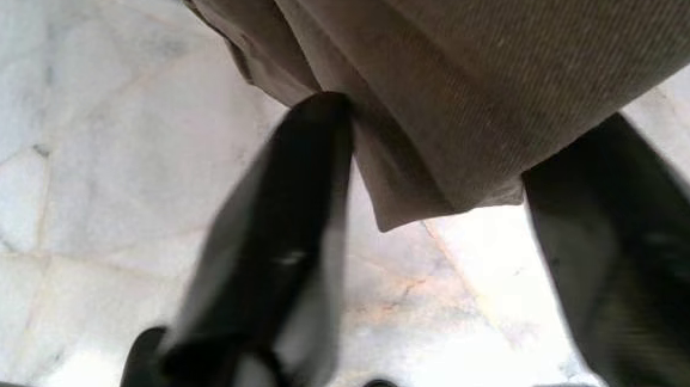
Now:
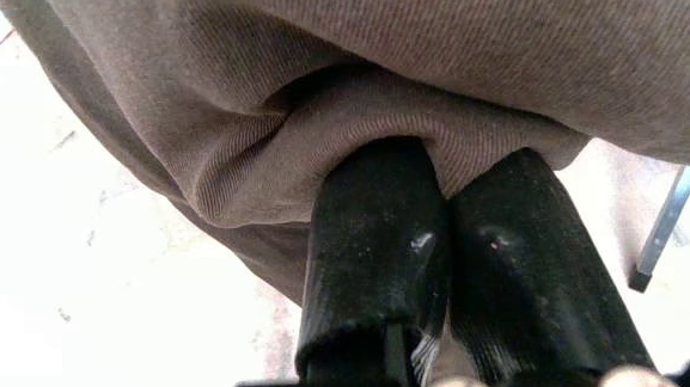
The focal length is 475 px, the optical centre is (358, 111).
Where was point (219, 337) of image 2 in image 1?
[186, 153]
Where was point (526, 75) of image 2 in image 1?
moved
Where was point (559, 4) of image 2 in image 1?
moved
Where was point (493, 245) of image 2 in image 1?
moved
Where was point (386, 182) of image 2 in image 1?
moved
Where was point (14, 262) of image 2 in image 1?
out of view
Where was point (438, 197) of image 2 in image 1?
on the gripper
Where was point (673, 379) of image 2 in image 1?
on the gripper
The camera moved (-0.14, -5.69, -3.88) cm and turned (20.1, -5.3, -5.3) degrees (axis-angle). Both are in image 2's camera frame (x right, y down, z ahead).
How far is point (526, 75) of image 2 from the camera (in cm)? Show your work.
In image 1: it moved, so can't triangulate
Estimated depth ~ 5.7 cm
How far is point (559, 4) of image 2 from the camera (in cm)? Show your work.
In image 1: it moved, so can't triangulate
Estimated depth ~ 5.3 cm
